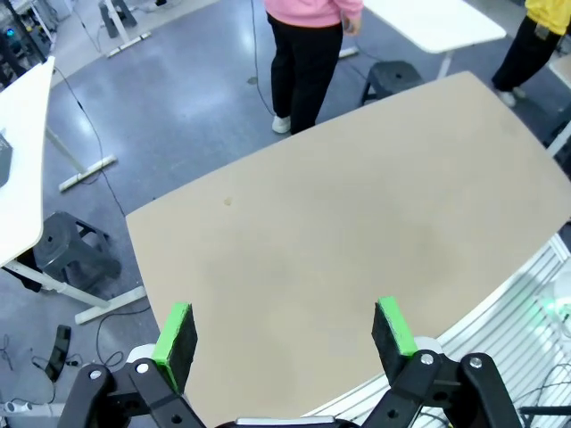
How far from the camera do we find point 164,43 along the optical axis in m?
2.591

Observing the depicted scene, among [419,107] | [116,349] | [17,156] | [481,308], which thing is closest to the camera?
[481,308]

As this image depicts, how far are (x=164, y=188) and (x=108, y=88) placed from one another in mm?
1361

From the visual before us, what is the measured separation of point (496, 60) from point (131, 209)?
319.2 centimetres

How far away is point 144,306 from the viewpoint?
61.16 inches

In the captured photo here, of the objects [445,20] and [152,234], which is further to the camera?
[445,20]

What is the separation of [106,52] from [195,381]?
130.04 inches

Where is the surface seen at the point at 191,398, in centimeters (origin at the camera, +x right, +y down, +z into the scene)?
(-19.0, 36.4, 57.4)

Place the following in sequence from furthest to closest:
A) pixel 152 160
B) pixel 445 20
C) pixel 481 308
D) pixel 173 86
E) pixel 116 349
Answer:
pixel 173 86 → pixel 152 160 → pixel 116 349 → pixel 445 20 → pixel 481 308

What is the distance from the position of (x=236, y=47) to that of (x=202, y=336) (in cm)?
248.1

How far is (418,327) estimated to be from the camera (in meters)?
0.606

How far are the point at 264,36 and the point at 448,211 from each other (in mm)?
2423

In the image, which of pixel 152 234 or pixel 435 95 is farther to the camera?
pixel 435 95

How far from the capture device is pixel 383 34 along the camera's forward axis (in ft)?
7.873

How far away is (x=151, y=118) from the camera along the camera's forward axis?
2.153 metres

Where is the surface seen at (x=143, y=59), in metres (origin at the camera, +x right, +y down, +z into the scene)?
(-1.293, -1.469, 2.516)

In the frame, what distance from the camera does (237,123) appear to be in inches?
80.48

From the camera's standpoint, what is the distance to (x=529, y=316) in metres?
0.703

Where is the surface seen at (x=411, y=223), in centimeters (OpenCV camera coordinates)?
(29.2, 0.8, 70.7)

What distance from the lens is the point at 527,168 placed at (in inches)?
29.51

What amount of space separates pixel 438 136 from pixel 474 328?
527 millimetres

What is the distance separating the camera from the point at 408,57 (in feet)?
7.380

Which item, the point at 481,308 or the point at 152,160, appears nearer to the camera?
the point at 481,308
